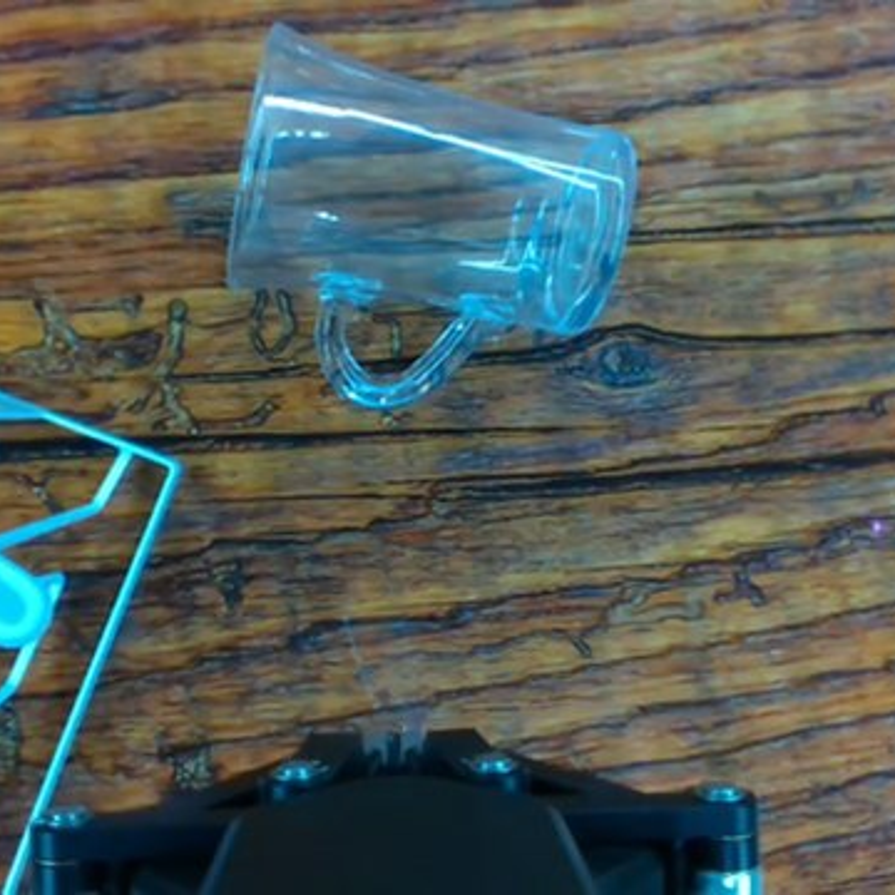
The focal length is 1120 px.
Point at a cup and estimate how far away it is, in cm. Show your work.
Position in the image: (428, 197)
Edges: (238, 189), (603, 305)
Span in the image = sqrt((603 - 238)**2 + (305 - 189)**2) = 383 px
Real span ~ 13.3 cm
Depth = focal length * real span / span in the image = 1120 * 13.3 / 383 = 38.9 cm
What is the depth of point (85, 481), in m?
0.44
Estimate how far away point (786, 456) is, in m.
0.45
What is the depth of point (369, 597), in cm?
44.6
